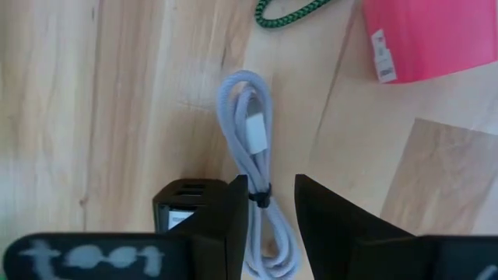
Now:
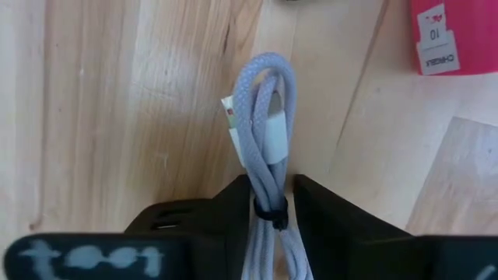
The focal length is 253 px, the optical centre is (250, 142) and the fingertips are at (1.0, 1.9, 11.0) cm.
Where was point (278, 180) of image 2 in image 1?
[261, 168]
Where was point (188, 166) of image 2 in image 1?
[196, 155]
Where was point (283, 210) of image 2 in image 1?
[266, 192]
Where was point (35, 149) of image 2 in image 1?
[85, 144]
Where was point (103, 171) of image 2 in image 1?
[133, 159]
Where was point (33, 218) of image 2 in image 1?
[82, 195]
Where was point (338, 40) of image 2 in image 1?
[312, 57]
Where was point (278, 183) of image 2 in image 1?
[260, 170]
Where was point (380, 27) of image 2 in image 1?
[346, 46]
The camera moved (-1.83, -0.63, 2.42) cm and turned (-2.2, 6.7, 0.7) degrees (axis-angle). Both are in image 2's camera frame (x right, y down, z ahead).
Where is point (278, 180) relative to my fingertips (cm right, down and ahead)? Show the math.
Match in image 1: (261, 168)
Lens distortion: small
Without the rotation = (261, 168) rotated by (2.2, -6.7, -0.7) degrees = (232, 158)
Parallax in x = 232 - 278 = -46 px
Pixels from centre = 232 - 250 = -18 px
Depth = (focal length · move right - pixels from centre · move ahead) / parallax = (253 · (-1.83) - (-18) · 2.42) / (-46) = (-462.99 - (-43.56)) / (-46) = -419.43 / (-46) = 9.1 cm
Right of the camera = (x - centre x) · depth / focal length = (278 - 250) · 9.1 / 253 = 1.0 cm
Down from the camera = (y - centre y) · depth / focal length = (180 - 142) · 9.1 / 253 = 1.4 cm
From the fingertips = (right, down, depth) - fingertips = (1.0, 1.4, 9.1) - (1.0, 1.9, 11.0) = (0.0, -0.5, -1.9) cm
If I closed now, would that point be between the fingertips? maybe
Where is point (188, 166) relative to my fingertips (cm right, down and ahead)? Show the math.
Match in image 1: (196, 155)
Lens distortion: small
Without the rotation = (196, 155) rotated by (2.2, -6.7, -0.7) degrees = (164, 146)
Parallax in x = 164 - 188 = -24 px
Pixels from centre = 164 - 250 = -86 px
Depth = (focal length · move right - pixels from centre · move ahead) / parallax = (253 · (-1.83) - (-86) · 2.42) / (-24) = (-462.99 - (-208.12)) / (-24) = -254.87 / (-24) = 10.6 cm
Right of the camera = (x - centre x) · depth / focal length = (188 - 250) · 10.6 / 253 = -2.6 cm
Down from the camera = (y - centre y) · depth / focal length = (166 - 142) · 10.6 / 253 = 1.0 cm
From the fingertips = (right, down, depth) - fingertips = (-2.6, 1.0, 10.6) - (1.0, 1.9, 11.0) = (-3.6, -0.9, -0.4) cm
If I closed now, would that point be between the fingertips? maybe
